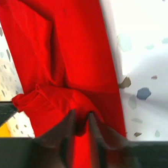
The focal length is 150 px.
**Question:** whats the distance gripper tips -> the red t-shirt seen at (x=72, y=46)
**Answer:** around 7.0 centimeters

